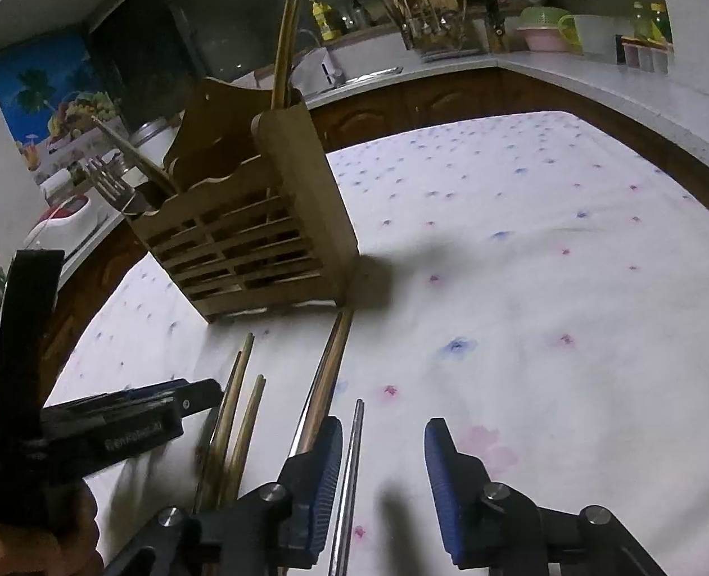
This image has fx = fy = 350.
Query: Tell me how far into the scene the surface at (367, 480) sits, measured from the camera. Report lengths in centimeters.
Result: 13.7
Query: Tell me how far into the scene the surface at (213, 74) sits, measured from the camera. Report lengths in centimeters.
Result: 170.7
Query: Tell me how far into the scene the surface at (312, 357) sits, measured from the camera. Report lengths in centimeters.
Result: 21.1
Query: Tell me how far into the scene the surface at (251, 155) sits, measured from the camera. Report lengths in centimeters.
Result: 23.9
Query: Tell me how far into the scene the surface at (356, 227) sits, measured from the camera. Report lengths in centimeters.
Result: 32.2
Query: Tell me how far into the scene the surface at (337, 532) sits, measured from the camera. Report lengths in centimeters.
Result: 12.2
